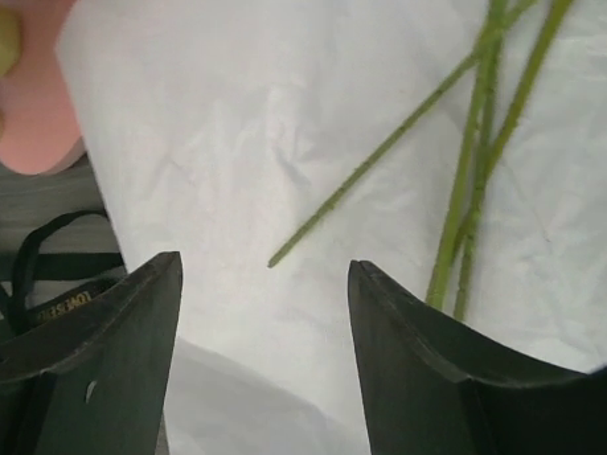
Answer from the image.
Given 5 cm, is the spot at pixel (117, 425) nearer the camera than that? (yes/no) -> no
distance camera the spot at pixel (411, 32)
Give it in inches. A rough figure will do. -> 11 in
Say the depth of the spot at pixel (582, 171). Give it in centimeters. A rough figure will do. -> 25 cm
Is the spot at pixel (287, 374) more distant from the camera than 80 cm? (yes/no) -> no
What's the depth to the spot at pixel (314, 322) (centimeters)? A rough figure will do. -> 33 cm
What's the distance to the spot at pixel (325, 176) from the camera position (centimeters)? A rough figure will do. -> 32 cm
